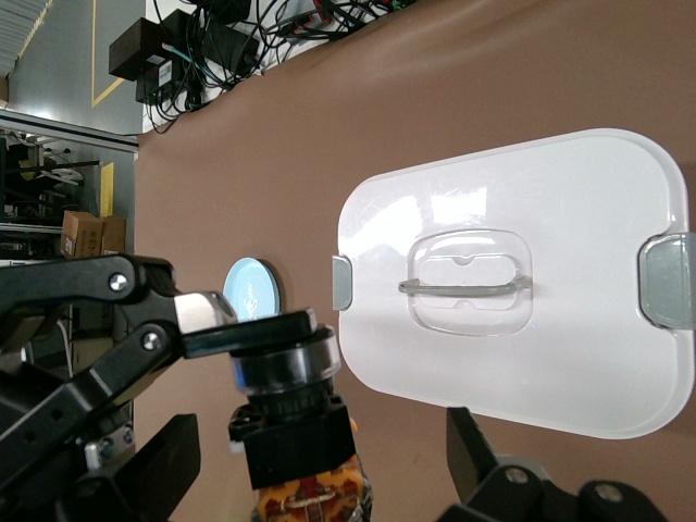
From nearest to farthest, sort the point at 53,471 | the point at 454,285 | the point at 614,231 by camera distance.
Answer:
the point at 53,471 → the point at 614,231 → the point at 454,285

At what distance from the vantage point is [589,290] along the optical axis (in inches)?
12.52

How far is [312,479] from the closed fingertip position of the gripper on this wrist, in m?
0.075

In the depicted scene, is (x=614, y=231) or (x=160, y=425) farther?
(x=160, y=425)

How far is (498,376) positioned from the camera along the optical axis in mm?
365

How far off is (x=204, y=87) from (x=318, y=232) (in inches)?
21.35

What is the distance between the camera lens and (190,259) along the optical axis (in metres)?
1.052

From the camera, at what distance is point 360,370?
46.7cm

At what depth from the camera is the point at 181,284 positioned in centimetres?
108.3

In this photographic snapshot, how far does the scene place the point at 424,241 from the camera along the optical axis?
41.8cm

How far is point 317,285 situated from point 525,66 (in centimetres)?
45.5

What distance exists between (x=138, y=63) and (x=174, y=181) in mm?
320

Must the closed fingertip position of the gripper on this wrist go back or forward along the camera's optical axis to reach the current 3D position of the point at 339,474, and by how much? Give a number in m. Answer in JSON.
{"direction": "forward", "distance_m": 0.057}

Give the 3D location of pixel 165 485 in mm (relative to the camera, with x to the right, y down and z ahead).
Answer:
(-54, 65, 122)

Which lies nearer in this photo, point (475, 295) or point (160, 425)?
point (475, 295)

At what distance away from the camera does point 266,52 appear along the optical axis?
2.817 ft

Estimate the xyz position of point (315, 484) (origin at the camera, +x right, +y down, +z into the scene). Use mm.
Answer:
(-18, 115, 217)

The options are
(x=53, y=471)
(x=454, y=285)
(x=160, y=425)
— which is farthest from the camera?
(x=160, y=425)

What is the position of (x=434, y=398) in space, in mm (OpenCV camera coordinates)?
(82, 132, 408)

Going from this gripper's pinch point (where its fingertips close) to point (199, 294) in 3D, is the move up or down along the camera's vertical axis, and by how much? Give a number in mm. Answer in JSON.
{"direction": "up", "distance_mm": 42}

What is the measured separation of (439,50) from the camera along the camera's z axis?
1.922ft

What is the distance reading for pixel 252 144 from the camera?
884 millimetres

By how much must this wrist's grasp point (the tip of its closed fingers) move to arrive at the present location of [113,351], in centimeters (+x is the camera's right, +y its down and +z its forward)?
(-11.2, -1.4, 5.2)

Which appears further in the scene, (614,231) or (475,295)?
(475,295)

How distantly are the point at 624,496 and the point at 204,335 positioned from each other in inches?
7.43

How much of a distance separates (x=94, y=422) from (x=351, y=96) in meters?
0.616

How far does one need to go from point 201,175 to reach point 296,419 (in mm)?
923
